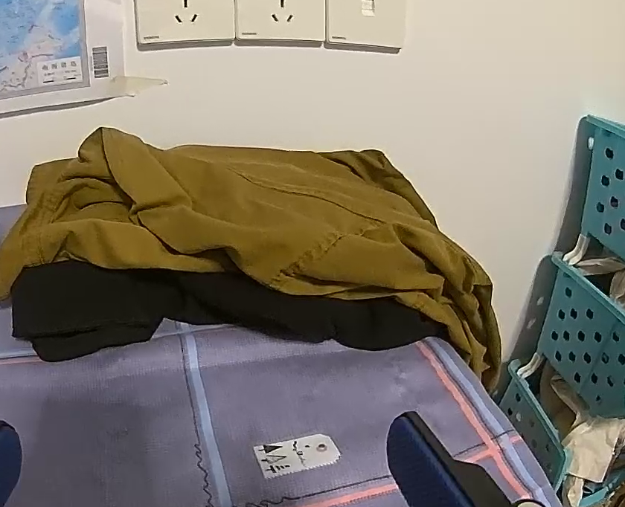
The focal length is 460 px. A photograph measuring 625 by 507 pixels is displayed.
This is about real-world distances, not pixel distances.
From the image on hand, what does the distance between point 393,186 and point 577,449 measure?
0.485 meters

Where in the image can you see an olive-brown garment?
(237, 229)

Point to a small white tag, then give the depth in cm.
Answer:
(295, 453), 23.4 cm

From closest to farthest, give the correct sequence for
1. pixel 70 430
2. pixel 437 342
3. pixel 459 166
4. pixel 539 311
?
pixel 70 430 < pixel 437 342 < pixel 459 166 < pixel 539 311

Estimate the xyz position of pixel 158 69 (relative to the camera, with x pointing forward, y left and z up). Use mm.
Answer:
(349, 123, 160)

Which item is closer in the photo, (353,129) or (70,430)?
(70,430)

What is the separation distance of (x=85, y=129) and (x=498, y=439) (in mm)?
401

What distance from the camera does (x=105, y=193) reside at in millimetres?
301

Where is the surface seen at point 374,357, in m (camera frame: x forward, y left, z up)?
(0.309, -0.045, -0.071)

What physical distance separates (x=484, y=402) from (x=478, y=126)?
0.306 m

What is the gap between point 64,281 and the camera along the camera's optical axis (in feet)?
0.856

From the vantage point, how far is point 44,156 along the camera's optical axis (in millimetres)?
349

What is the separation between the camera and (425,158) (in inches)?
18.30

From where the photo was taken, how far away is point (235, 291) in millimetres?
287

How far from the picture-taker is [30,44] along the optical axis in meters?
0.299

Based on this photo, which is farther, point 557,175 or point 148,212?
point 557,175

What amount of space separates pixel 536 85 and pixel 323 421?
45.2cm

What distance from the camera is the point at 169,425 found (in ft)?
0.776

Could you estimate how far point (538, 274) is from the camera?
0.618 metres

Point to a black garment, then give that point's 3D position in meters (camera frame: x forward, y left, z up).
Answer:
(126,311), at (0.268, 0.117, -0.036)
